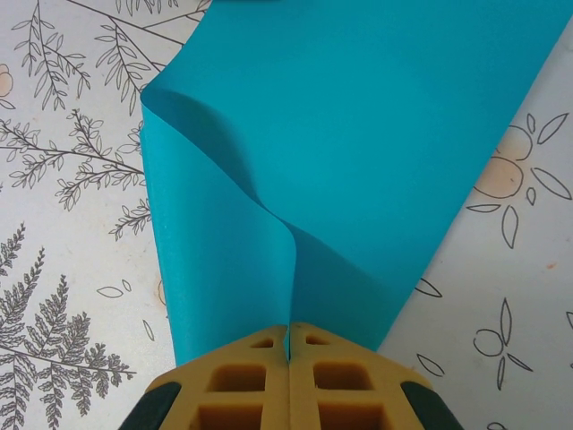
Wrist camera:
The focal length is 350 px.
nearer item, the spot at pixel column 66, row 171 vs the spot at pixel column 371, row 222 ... spot at pixel column 371, row 222
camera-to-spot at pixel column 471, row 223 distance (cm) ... 9
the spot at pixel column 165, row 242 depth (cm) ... 11
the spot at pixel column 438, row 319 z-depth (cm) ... 9
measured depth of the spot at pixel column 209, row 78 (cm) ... 11
